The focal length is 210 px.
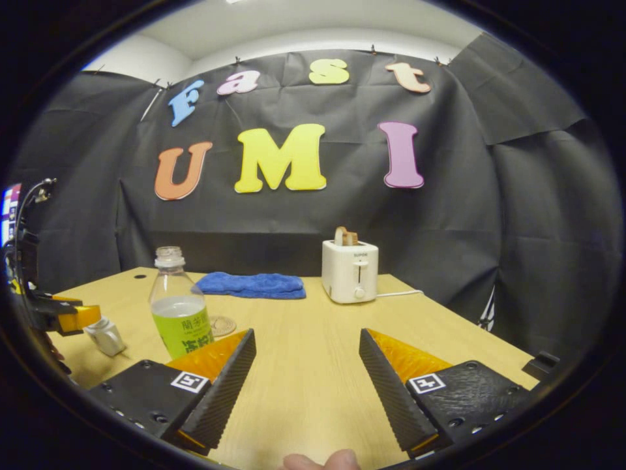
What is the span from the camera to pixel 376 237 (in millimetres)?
777

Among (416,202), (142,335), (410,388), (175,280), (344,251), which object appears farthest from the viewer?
(416,202)

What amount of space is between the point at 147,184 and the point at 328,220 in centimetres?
88.2

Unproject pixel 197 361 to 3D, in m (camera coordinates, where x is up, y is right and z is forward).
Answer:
(-0.072, -0.060, 0.080)

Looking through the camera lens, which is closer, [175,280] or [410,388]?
[410,388]

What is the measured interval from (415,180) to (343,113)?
431 mm

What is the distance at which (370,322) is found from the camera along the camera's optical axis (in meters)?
0.406

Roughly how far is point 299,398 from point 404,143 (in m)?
0.921

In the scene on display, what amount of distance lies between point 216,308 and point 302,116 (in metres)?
0.872

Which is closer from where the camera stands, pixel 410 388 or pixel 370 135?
pixel 410 388

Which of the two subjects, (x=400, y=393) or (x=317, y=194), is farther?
(x=317, y=194)

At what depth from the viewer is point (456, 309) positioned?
0.725 meters

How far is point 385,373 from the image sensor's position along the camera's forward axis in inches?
3.08

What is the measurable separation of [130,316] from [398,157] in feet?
3.349

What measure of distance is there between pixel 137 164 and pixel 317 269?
107.3 centimetres

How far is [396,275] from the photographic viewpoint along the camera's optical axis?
76.3 cm

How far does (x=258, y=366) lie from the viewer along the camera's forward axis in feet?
0.809

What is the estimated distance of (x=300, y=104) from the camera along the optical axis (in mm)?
801

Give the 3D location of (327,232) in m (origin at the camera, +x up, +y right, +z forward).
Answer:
(0.014, 0.053, 0.796)

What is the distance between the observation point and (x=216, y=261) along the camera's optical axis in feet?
2.645

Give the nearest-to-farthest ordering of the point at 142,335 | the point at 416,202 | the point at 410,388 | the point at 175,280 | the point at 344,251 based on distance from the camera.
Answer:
the point at 410,388, the point at 175,280, the point at 142,335, the point at 344,251, the point at 416,202

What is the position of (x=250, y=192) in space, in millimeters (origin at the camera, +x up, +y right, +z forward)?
(197, -245, 814)

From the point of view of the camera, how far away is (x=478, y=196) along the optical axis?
683 mm
